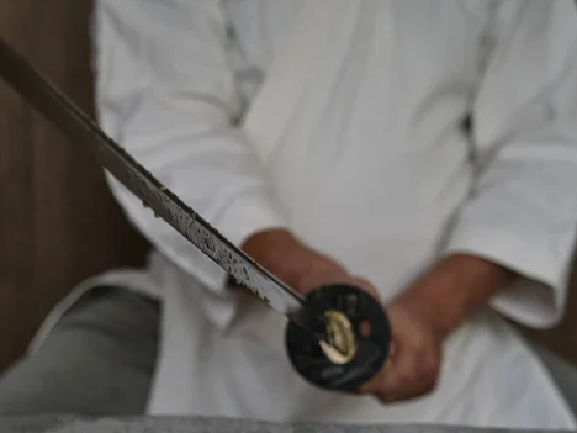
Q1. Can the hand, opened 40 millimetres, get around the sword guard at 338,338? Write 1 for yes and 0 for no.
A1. 0

